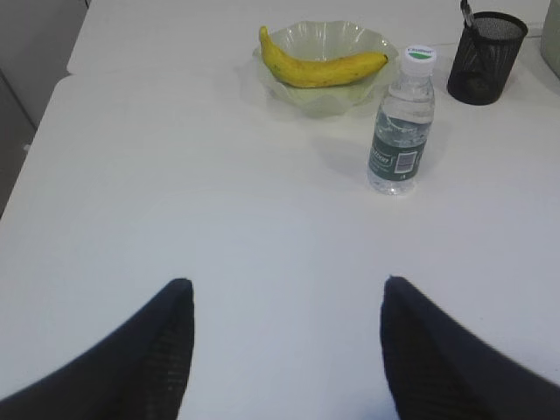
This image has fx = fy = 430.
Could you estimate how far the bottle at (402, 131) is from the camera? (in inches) 18.0 in
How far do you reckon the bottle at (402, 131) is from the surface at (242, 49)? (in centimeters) 41.4 cm
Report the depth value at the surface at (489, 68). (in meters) 0.601 m
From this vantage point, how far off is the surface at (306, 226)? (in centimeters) 50.3 cm
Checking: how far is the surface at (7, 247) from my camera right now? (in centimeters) 50.1 cm
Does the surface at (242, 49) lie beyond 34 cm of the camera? yes
